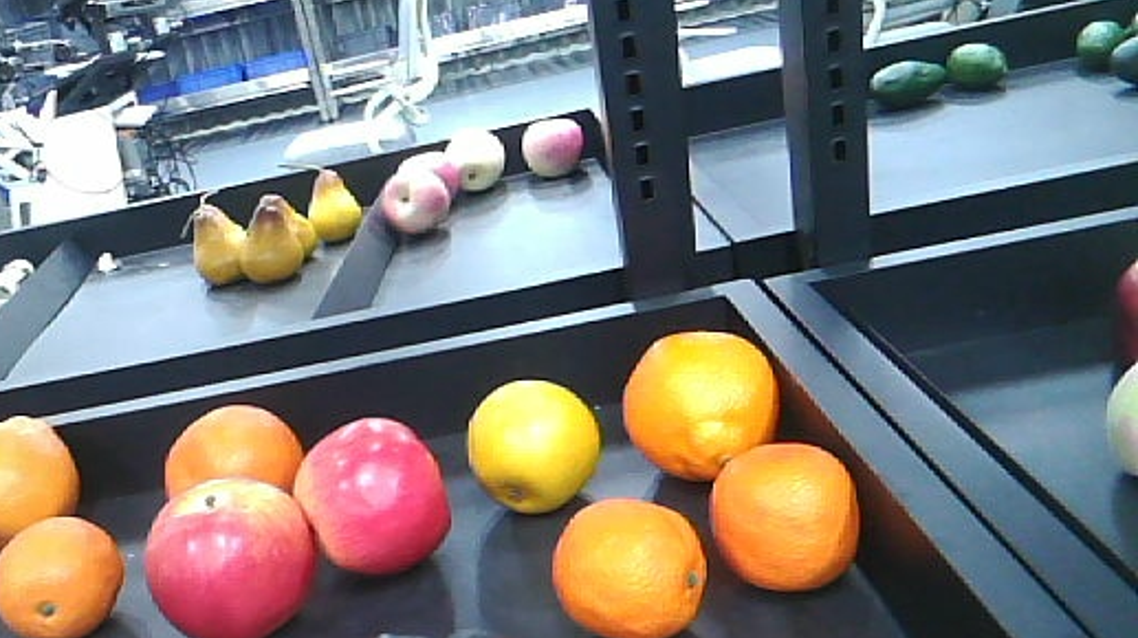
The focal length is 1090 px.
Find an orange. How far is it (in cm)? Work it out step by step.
Location: (626, 562)
Edges: (553, 572), (705, 572)
Apparent span = 705 - 553 = 152 px
Physical span ≈ 7.4 cm
Distance = focal length · physical span / apparent span = 1090 · 7.4 / 152 = 53.1 cm
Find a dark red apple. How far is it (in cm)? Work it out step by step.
Location: (230, 551)
Edges: (146, 562), (315, 562)
Apparent span = 315 - 146 = 169 px
Physical span ≈ 9.3 cm
Distance = focal length · physical span / apparent span = 1090 · 9.3 / 169 = 60.0 cm
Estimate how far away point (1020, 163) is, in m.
1.118
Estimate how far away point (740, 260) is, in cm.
87.2
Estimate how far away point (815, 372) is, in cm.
64.0
